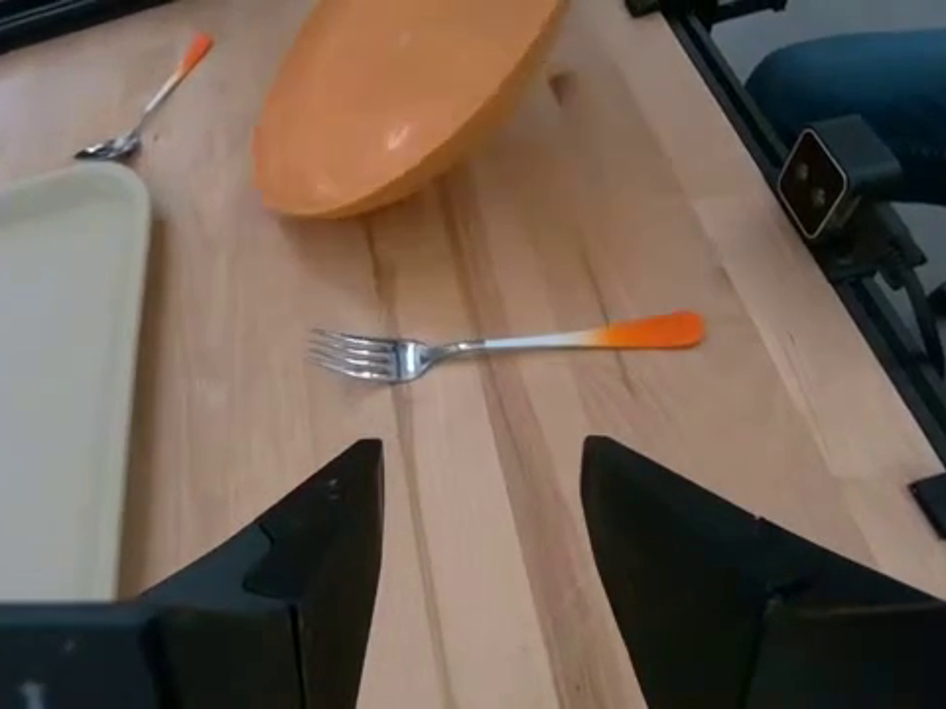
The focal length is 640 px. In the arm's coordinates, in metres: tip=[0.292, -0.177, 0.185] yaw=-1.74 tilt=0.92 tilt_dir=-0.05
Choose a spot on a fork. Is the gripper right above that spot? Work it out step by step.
Fork: pixel (387, 361)
Spot straight below the gripper: (521, 643)
Error right in the image ≈ -0.061 m
Error up in the image ≈ 0.145 m
Image right, in the arm's axes = (cos(yaw), sin(yaw)) = (cos(-1.74), sin(-1.74)) = (-0.168, -0.986)
Image up, in the arm's axes = (-sin(yaw), cos(yaw)) = (0.986, -0.168)
Move = error right · image right + error up · image up = -0.061 · (-0.168, -0.986) + 0.145 · (0.986, -0.168) = (0.153, 0.036) m
New position = tip + move = (0.292, -0.177) + (0.153, 0.036) = (0.445, -0.141) m
Length of the move = √(0.153² + 0.036²) = 0.157 m
Lined up (within 0.02 m)? 0.157 ≥ 0.02, so no
